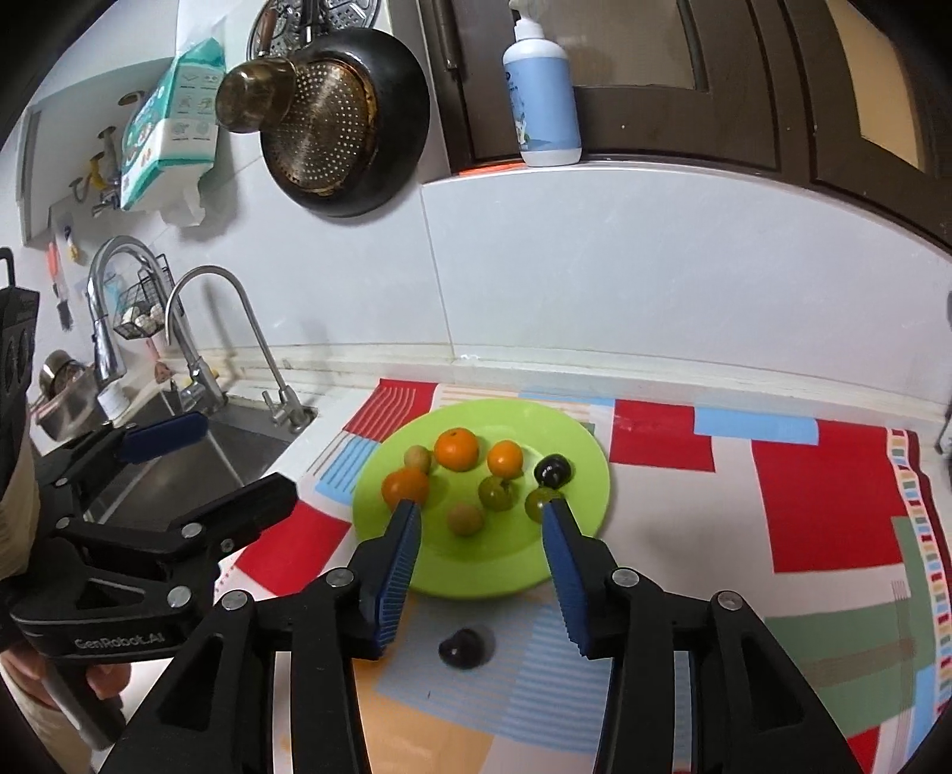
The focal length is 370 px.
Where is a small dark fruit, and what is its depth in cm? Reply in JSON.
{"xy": [553, 471], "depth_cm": 28.2}
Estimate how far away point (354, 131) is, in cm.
24.5
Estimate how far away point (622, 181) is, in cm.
24.7
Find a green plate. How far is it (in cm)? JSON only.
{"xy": [504, 560], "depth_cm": 24.3}
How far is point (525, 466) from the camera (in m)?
0.321
